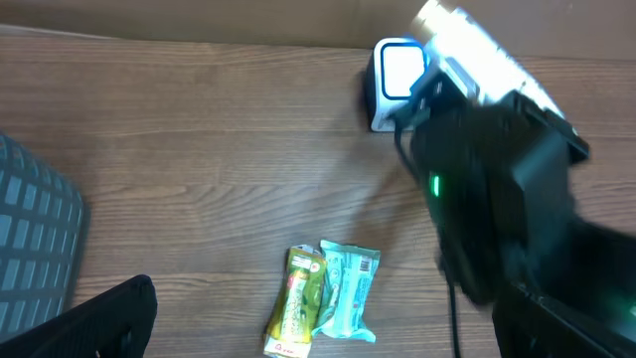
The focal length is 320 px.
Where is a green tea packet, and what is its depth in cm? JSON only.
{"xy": [292, 323], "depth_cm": 38.8}
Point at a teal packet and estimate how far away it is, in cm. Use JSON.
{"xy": [352, 260], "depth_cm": 44.7}
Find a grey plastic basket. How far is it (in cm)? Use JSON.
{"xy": [45, 217], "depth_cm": 33.2}
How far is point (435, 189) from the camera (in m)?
0.173
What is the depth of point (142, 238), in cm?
44.1
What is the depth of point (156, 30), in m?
0.528
